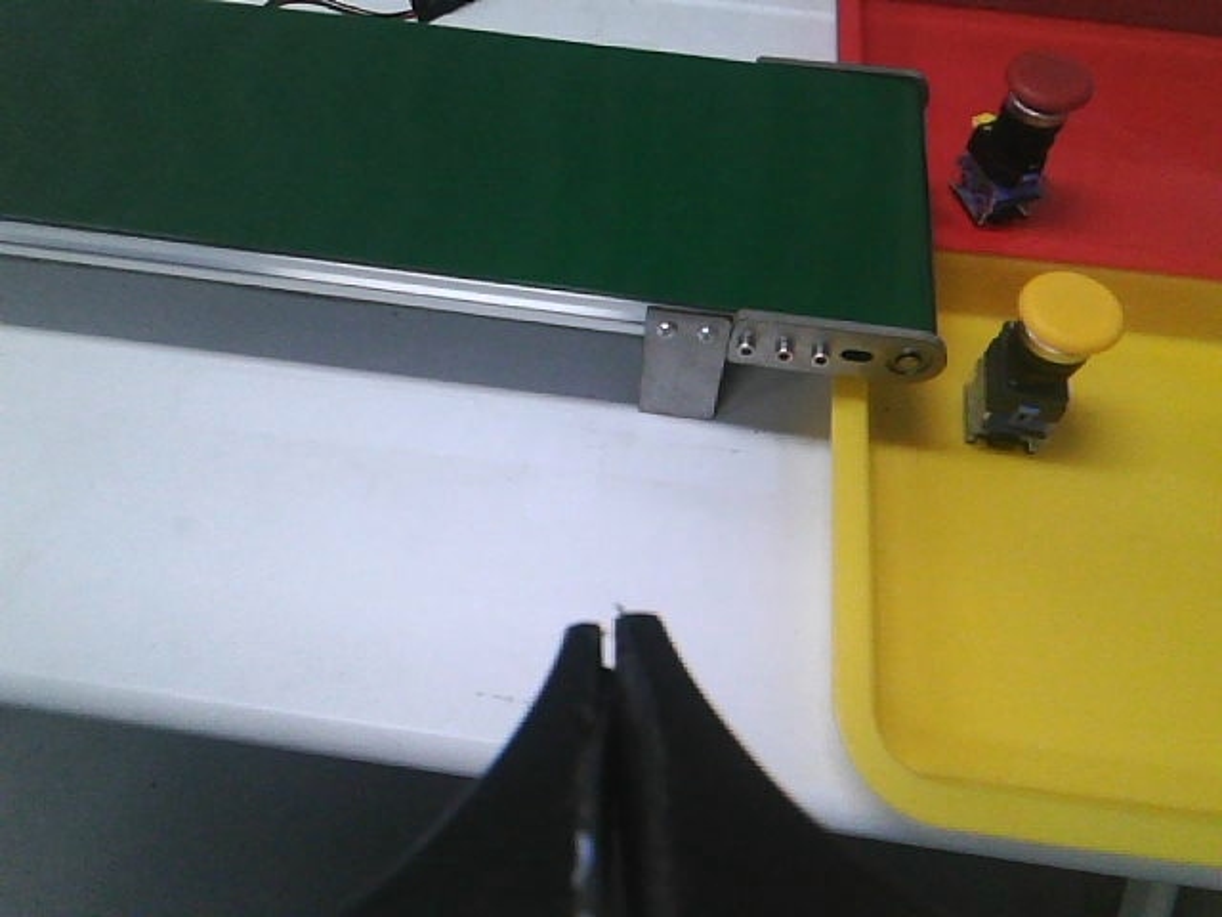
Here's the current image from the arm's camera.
How far off is the yellow tray from whoever took this picture? Measure in cm. Round it. -> 36
Ignore everything else; how wide is the yellow cap at (1072, 314)? Measure in cm. Round it. -> 4
How wide must the gripper open to fit around the red button? Measure in cm. Round it. -> 4
